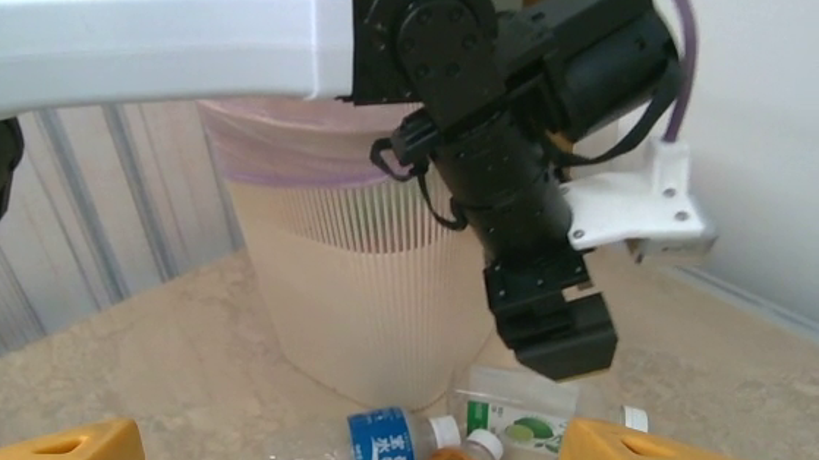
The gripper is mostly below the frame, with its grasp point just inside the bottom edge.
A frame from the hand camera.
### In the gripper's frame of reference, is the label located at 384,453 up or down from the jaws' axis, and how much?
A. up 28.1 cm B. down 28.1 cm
B

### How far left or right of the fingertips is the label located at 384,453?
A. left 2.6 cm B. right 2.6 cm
B

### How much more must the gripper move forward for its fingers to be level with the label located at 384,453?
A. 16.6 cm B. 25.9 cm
B

